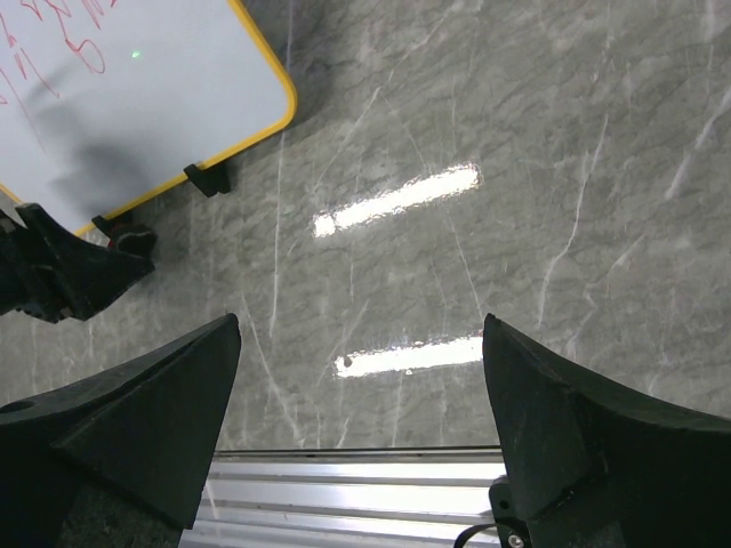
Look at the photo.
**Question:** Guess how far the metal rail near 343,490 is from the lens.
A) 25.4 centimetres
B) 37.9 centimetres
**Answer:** B

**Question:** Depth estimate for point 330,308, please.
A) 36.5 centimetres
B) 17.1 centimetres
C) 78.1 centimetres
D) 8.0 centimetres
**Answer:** A

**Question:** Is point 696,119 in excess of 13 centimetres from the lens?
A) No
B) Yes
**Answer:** B

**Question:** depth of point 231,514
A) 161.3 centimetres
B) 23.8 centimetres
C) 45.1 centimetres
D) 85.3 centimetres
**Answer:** C

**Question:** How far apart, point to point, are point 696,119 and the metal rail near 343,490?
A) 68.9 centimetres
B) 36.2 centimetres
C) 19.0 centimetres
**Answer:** B

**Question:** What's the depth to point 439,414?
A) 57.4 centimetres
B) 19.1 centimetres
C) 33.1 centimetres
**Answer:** C

